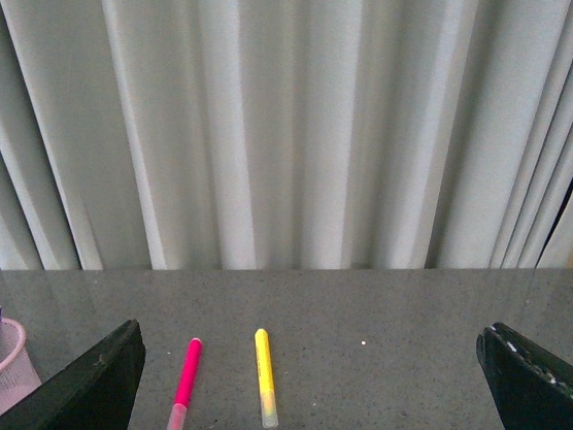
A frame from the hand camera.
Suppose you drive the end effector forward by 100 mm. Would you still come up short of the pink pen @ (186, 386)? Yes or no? yes
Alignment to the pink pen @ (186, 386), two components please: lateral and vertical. 101 mm to the left and 285 mm down
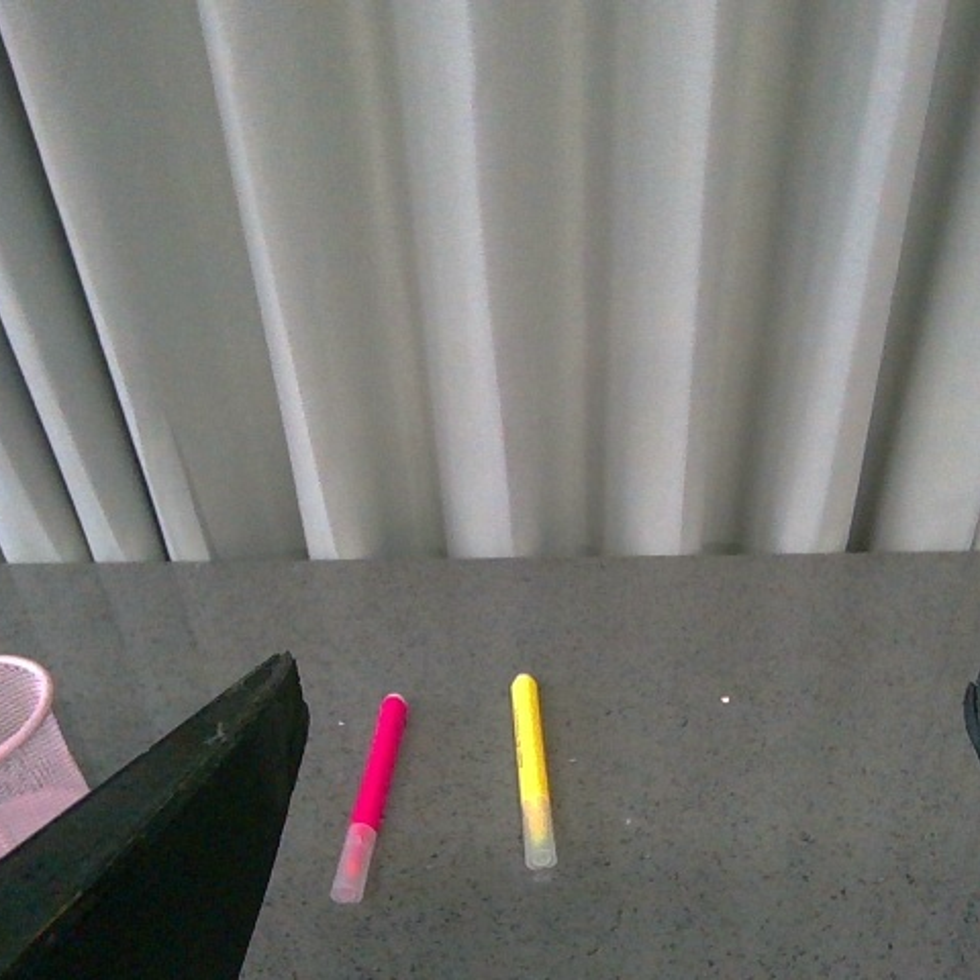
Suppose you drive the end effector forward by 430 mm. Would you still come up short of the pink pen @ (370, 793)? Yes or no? no
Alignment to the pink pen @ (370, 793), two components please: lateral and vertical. 110 mm to the left and 287 mm down
